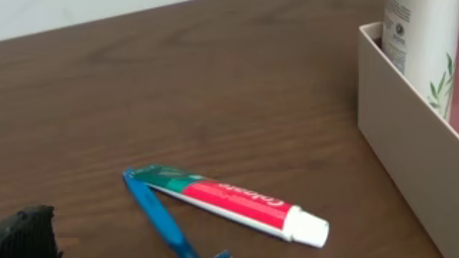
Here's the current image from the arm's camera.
Operator: Along the approach direction, how far is the tube near (259, 211) past the fingertips?
Robot: That'd be 14.8 cm.
Operator: Please report the left/right offset of the tube near (259, 211) from the gripper.
Robot: 0.5 cm to the left, more or less.
